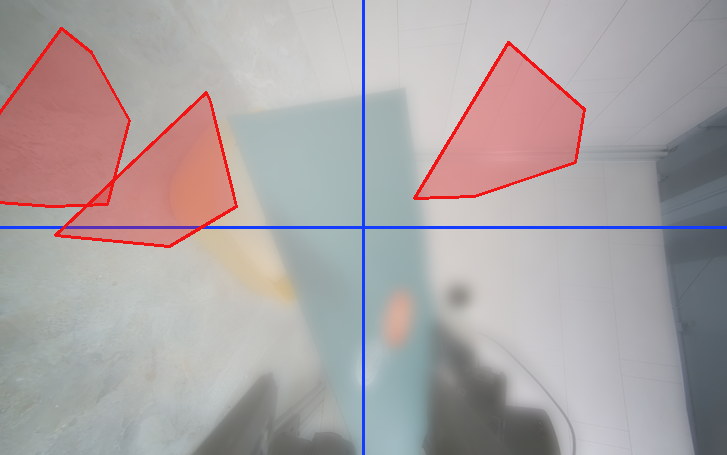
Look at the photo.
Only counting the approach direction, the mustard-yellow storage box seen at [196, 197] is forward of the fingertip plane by 15.5 cm.
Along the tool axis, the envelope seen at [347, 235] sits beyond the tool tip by 3.6 cm.
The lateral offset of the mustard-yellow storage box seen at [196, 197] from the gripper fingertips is 14.2 cm left.
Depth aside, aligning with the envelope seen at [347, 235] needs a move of 0.4 cm left and 3.8 cm up.
